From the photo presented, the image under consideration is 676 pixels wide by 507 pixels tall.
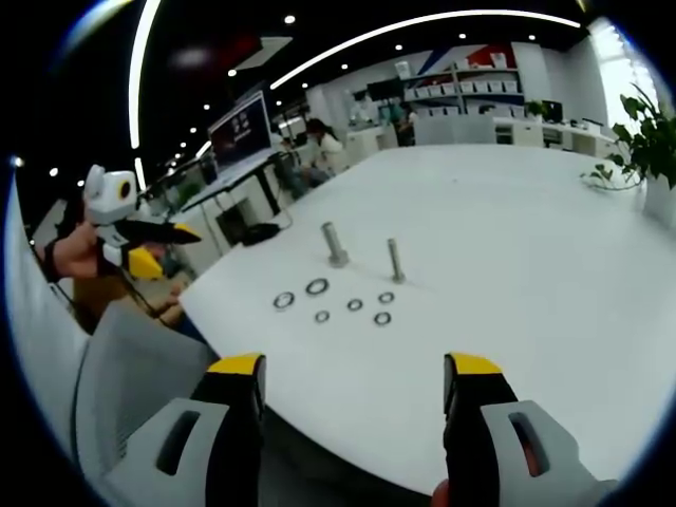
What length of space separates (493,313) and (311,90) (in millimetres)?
5391

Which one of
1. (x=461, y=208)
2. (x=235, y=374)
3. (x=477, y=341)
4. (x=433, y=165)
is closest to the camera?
(x=235, y=374)

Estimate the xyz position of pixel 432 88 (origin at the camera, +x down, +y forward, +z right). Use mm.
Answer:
(-3377, 3260, 1711)

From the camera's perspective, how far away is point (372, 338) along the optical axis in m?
0.22

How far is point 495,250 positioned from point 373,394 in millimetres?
247

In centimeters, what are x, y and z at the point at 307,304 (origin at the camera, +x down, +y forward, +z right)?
(6.3, 29.7, -5.2)

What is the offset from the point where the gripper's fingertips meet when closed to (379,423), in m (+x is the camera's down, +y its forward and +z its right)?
(0.074, 0.021, 0.023)

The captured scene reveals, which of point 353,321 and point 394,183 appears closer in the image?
point 353,321

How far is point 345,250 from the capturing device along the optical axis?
353mm

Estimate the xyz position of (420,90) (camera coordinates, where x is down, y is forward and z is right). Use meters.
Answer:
(-3.395, 3.414, 1.507)

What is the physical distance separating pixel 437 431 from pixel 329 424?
0.302 feet

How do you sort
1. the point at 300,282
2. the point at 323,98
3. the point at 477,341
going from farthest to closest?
the point at 323,98 → the point at 300,282 → the point at 477,341

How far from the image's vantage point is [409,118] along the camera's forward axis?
3.21 meters

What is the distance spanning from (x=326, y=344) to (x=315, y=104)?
5.24 metres

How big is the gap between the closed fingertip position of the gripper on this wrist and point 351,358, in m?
0.09

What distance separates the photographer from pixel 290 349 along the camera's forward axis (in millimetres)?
240

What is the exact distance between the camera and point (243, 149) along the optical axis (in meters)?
0.71

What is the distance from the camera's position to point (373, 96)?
2848mm

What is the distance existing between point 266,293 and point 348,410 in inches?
9.35

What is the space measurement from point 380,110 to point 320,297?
3828mm

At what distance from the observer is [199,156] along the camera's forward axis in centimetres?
375.5

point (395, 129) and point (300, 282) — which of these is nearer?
point (300, 282)

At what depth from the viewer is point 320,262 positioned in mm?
375

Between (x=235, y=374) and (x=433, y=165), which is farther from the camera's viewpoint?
(x=433, y=165)

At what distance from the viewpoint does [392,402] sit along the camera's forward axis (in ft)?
0.52

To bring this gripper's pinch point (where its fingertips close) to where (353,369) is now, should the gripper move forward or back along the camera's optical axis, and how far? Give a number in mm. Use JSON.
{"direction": "forward", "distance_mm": 73}

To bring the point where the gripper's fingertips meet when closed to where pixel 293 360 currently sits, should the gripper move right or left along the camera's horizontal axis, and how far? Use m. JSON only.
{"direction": "left", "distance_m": 0.063}
